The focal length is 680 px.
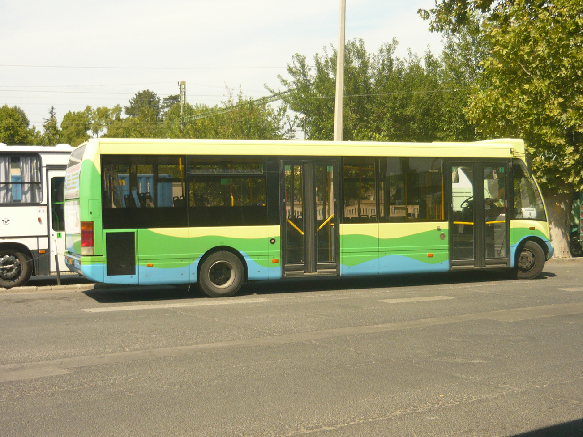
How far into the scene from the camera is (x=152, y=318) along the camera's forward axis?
10018 millimetres

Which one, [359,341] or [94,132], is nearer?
[359,341]

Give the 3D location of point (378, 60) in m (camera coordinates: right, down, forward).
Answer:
(4.30, -7.80, 33.87)

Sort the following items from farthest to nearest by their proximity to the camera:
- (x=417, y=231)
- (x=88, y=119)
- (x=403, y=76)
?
(x=88, y=119), (x=403, y=76), (x=417, y=231)

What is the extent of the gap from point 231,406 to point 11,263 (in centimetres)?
999

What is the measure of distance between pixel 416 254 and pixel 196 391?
872 cm

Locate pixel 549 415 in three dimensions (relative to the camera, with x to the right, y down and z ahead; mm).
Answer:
(2025, 1548, 5356)

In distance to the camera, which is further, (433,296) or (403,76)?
(403,76)

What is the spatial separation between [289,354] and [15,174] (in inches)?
360

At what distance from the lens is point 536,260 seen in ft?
50.1

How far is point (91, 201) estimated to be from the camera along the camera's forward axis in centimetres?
1173

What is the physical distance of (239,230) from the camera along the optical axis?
12742mm

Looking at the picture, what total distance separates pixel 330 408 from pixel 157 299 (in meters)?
7.51

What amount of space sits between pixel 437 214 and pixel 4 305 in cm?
855

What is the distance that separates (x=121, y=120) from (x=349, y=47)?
158 feet

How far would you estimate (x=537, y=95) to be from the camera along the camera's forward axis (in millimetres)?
19327

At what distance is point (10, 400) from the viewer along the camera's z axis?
5.81m

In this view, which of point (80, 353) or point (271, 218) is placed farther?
point (271, 218)

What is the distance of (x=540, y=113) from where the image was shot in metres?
19.3

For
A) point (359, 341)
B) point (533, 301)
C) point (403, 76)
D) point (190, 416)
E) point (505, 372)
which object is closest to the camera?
point (190, 416)

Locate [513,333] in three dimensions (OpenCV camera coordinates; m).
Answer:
(2.83, 1.46, 8.69)

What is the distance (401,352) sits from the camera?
300 inches

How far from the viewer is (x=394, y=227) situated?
13.9m
